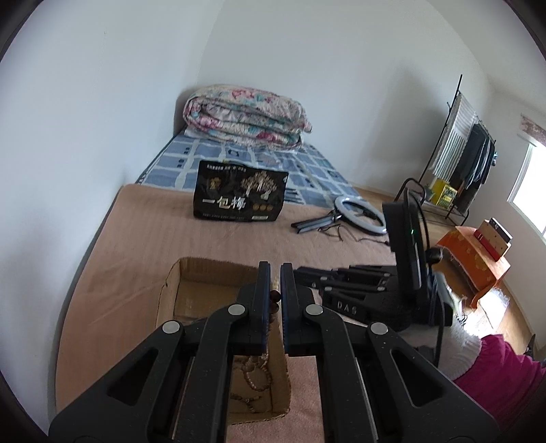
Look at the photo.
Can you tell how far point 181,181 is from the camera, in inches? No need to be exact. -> 26
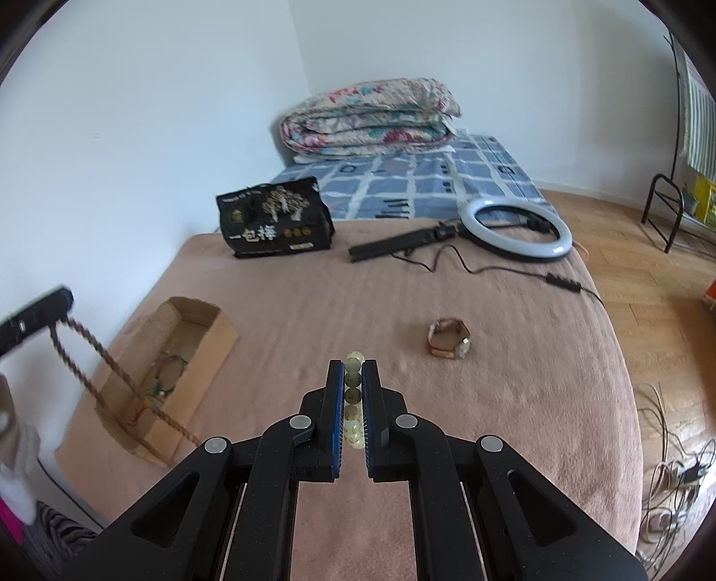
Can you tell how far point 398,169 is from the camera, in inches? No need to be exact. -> 34
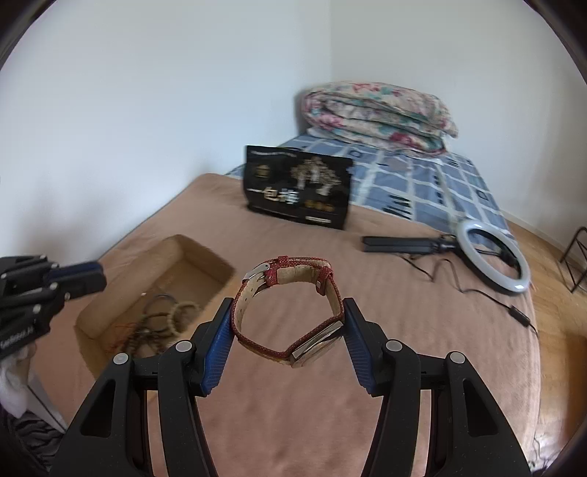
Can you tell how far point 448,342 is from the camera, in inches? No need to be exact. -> 10
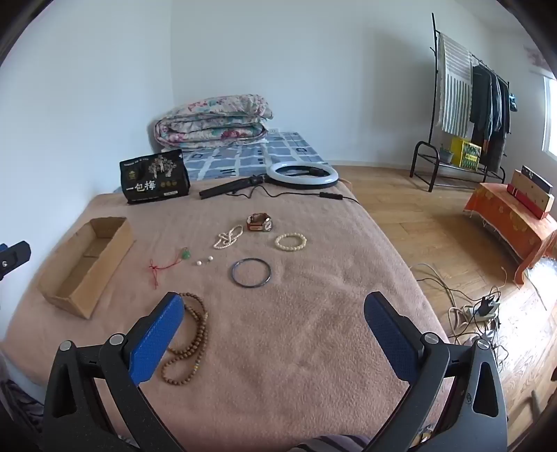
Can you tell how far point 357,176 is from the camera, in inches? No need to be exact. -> 64
